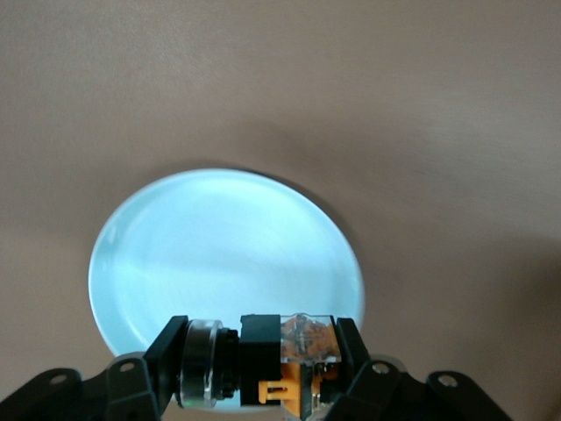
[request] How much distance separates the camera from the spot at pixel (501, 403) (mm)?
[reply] ~281mm.
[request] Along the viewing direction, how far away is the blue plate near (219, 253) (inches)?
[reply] ~9.1in.
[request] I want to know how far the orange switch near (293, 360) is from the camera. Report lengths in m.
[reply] ~0.124m.
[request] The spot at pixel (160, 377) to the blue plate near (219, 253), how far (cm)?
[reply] ~11.5cm.
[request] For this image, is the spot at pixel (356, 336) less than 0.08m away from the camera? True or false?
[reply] False.
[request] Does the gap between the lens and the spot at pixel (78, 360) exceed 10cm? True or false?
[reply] True.
